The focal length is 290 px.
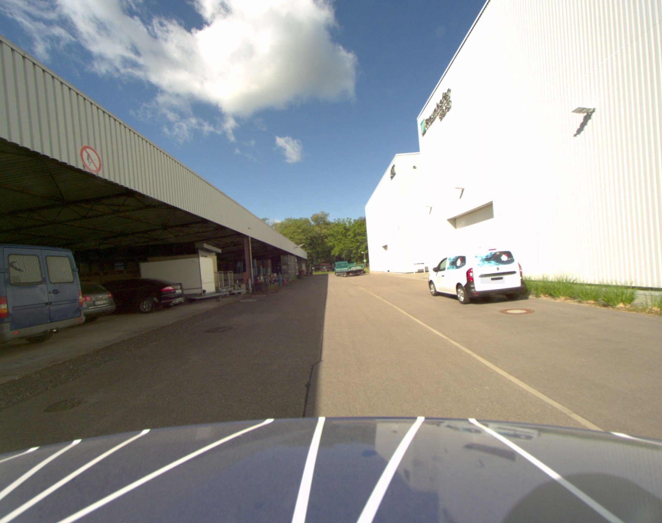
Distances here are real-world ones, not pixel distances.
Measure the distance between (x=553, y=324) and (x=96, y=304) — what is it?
12989 millimetres

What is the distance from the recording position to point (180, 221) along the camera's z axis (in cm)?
1911

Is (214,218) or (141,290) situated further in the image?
(214,218)

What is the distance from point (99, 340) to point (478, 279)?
35.8ft

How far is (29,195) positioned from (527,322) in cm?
1689

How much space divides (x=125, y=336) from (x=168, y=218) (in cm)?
1153

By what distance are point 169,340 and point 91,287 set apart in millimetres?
4673

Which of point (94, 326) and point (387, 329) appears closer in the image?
point (387, 329)

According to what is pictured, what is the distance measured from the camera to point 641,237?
8790 mm

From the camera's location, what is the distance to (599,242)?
33.3ft

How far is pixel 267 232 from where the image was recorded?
25351mm

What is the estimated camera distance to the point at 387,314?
32.4ft

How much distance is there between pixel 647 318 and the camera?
6.40 m

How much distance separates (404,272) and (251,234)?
873 inches

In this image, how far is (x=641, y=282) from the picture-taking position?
8855 mm

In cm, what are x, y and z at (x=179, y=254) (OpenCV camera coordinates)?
(-855, -41, 1621)

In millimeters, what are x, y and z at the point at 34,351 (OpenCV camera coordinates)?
(-7142, 2159, 6745)

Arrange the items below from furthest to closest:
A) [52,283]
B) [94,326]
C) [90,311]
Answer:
[94,326], [90,311], [52,283]

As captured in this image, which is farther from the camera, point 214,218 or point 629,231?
point 214,218

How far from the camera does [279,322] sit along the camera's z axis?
908cm

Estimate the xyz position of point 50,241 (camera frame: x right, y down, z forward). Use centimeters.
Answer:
(-1816, -129, 1843)

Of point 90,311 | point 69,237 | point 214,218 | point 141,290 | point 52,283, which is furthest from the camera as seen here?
point 69,237

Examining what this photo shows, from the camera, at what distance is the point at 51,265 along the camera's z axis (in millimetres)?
6947
